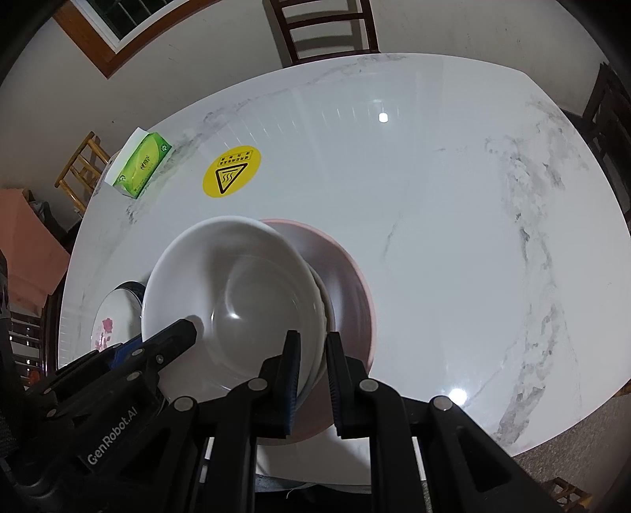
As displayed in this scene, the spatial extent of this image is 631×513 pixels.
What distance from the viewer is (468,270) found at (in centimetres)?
19.3

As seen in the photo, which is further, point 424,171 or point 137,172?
point 137,172

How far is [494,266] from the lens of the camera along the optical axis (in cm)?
18.6

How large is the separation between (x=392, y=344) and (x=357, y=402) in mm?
134

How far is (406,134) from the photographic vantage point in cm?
25.7

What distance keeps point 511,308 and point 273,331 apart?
8.46 inches

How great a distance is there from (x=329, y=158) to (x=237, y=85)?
1.273 ft

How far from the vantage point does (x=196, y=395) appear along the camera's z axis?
0.414 ft

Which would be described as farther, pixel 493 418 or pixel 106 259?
pixel 106 259

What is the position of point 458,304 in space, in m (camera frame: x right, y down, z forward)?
(0.132, 0.028, 0.187)

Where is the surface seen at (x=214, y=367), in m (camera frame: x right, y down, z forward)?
(-0.067, 0.065, 0.149)

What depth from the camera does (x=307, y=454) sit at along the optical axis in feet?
0.58

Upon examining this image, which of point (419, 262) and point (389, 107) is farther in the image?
point (389, 107)

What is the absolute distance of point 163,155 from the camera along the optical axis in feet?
1.26

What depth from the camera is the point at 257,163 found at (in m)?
0.30

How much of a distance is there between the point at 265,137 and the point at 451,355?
0.36 metres

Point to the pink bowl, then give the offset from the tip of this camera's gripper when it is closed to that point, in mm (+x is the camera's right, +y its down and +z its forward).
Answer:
(347,292), offset (19, -26, 8)

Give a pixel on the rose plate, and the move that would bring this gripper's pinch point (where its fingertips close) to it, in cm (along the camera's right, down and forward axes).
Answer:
(112, 320), offset (-29.2, 3.2, 13.2)

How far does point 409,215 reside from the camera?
0.22 meters
